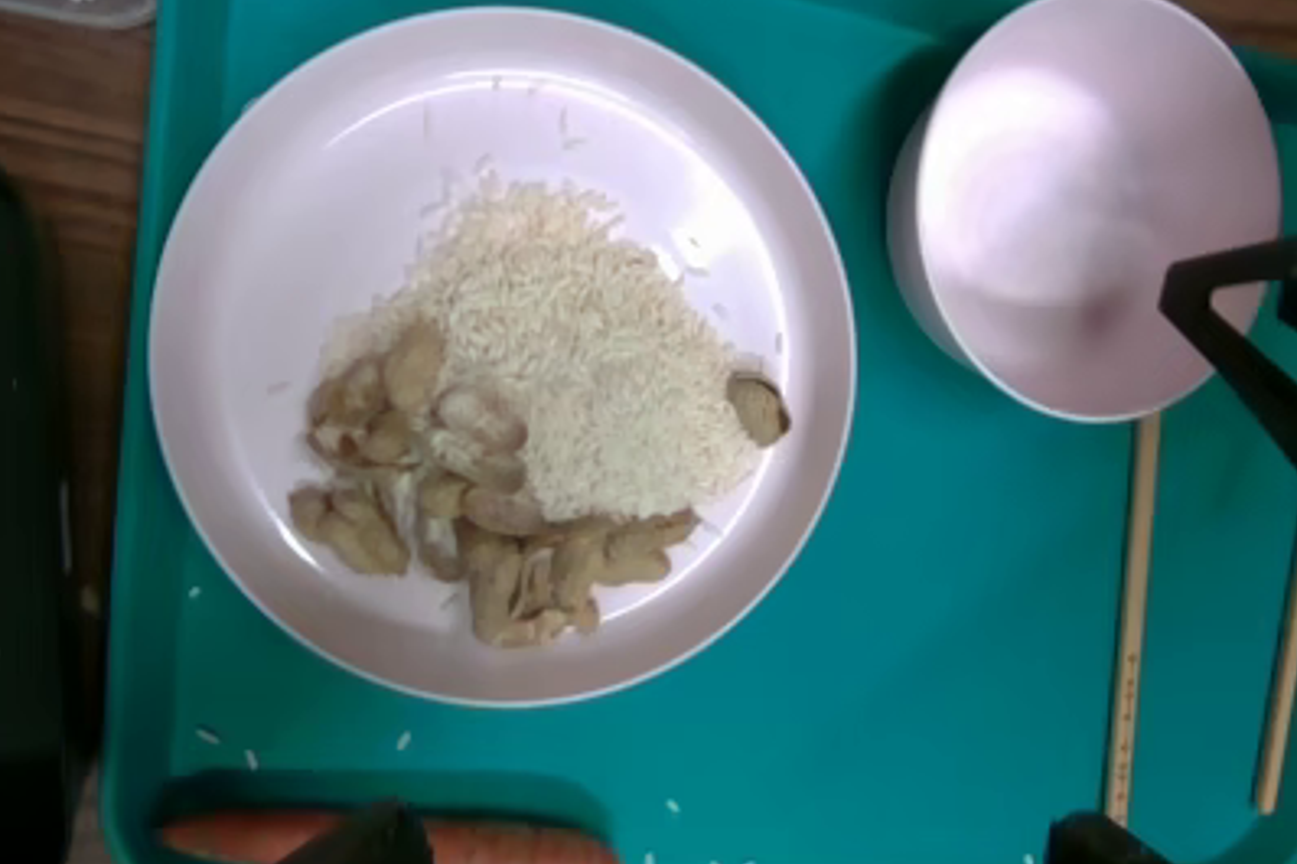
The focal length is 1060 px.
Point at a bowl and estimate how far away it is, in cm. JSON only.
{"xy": [1086, 167], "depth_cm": 33.9}
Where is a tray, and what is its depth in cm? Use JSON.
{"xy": [826, 780], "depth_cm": 34.9}
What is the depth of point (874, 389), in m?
0.333
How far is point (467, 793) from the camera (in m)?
0.315
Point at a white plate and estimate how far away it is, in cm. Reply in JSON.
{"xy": [529, 96], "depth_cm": 28.5}
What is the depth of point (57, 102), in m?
0.263
